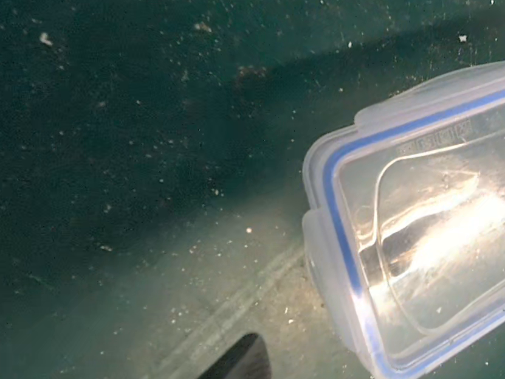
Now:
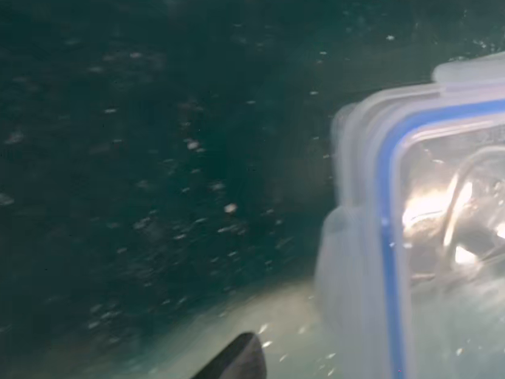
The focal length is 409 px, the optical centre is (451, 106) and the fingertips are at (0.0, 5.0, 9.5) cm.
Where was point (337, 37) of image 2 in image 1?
[302, 98]
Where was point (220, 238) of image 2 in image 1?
[247, 251]
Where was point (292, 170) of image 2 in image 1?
[286, 196]
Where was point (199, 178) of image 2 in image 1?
[225, 213]
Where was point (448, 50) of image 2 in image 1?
[387, 88]
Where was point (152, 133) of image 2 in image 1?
[190, 189]
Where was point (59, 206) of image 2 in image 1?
[140, 247]
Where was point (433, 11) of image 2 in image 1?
[370, 63]
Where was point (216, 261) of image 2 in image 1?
[245, 268]
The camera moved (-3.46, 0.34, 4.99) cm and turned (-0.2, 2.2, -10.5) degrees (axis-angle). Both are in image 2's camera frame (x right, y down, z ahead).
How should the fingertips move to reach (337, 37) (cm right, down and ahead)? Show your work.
In image 1: (302, 98)
Lens distortion: small
Corrected for the turn = (302, 98) rotated by (0.2, -2.2, 10.5) degrees = (288, 68)
Parallax in x = 288 - 337 = -49 px
Pixels from centre = 288 - 451 = -163 px
Depth = (focal length × move right - pixels from centre × move ahead) / parallax = (409 × (-3.46) - (-163) × 4.99) / (-49) = (-1415.14 - (-813.37)) / (-49) = -601.77 / (-49) = 12.3 cm
Right of the camera = (x - centre x) × depth / focal length = (337 - 451) × 12.3 / 409 = -3.4 cm
Down from the camera = (y - centre y) × depth / focal length = (37 - 106) × 12.3 / 409 = -2.1 cm
Offset = (right, down, depth) - fingertips = (-3.4, -2.1, 12.3) - (0.0, 5.0, 9.5) = (-3.4, -7.1, 2.8) cm
Between the fingers? no
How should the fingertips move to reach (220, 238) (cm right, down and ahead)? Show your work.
In image 1: (247, 251)
Lens distortion: small, but non-square pixels can throw off triangulation
Depth by eye ≈ 11.5 cm
Right of the camera ≈ -6.5 cm
Down from the camera ≈ 3.4 cm
Offset = (right, down, depth) - fingertips = (-6.5, 3.4, 11.5) - (0.0, 5.0, 9.5) = (-6.5, -1.6, 2.0) cm
Between the fingers? no
